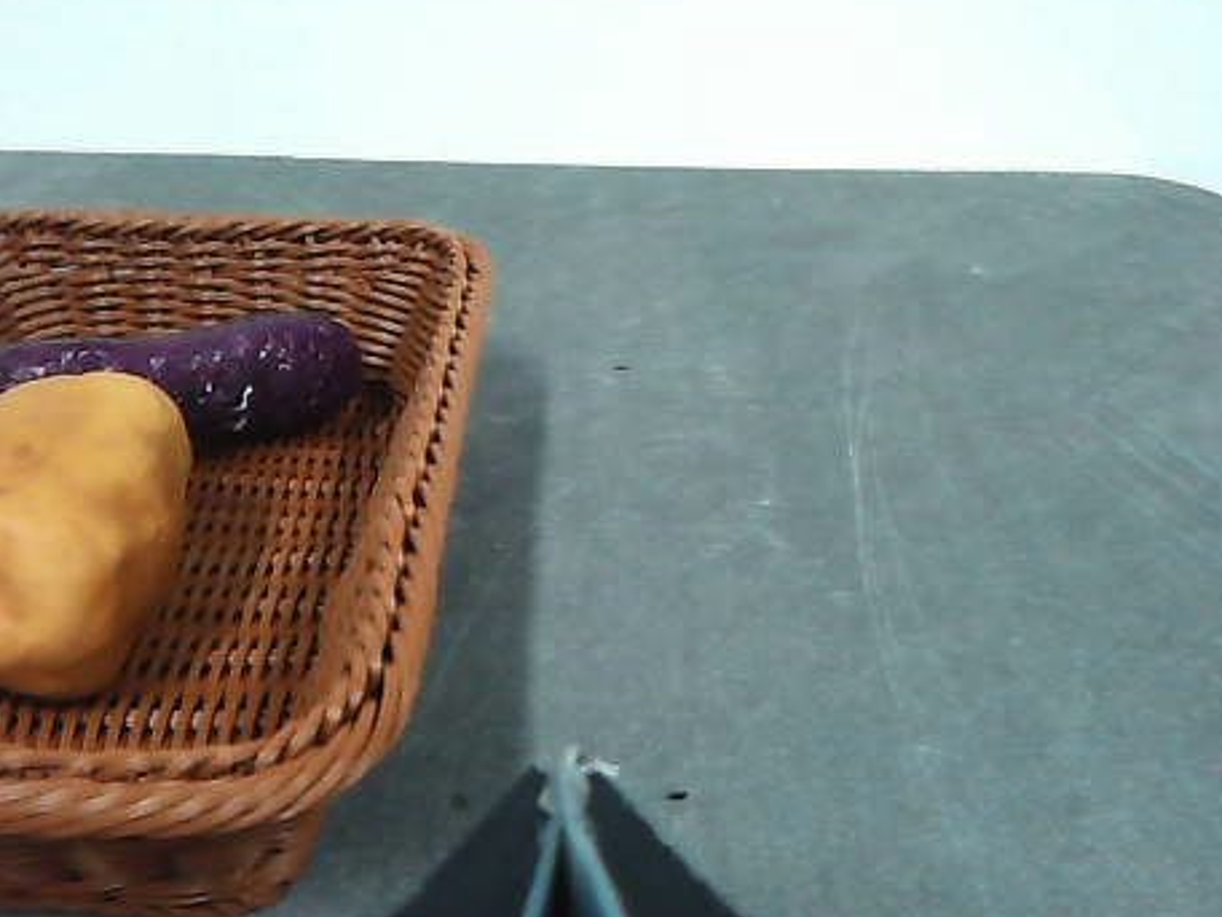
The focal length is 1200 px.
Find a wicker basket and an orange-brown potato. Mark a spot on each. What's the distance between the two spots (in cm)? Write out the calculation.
Wicker basket: pixel (159, 797), depth ≈ 20.6 cm
Orange-brown potato: pixel (46, 529), depth ≈ 26.8 cm
Gap across the image ≈ 6.6 cm
Depth gap = 26.8 − 20.6 = 6.2 cm
Distance = √(gap across the image² + depth gap²) = √(6.6² + 6.2²) = 9.1 cm
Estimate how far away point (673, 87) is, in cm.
69.9
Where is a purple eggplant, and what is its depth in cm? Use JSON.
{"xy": [266, 374], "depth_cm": 37.5}
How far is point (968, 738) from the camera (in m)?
0.316
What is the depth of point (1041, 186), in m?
0.724
